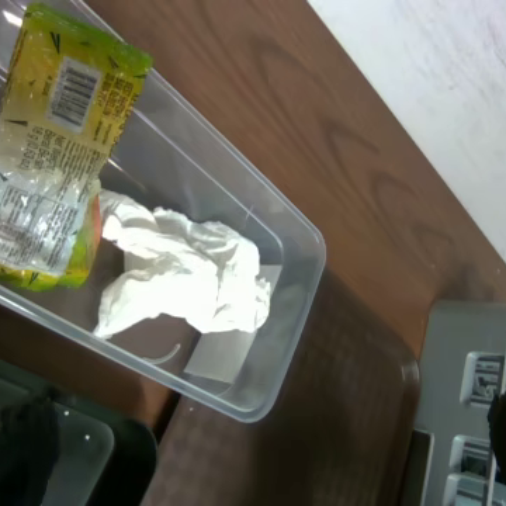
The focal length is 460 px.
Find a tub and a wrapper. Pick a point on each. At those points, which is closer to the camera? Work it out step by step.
Tub: pixel (283, 301), depth ≈ 30.8 cm
Wrapper: pixel (51, 146), depth ≈ 21.5 cm
Comparison: 21.5 < 30.8
Closer: wrapper
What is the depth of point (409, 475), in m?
0.505
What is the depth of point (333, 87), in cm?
49.3
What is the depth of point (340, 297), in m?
0.459
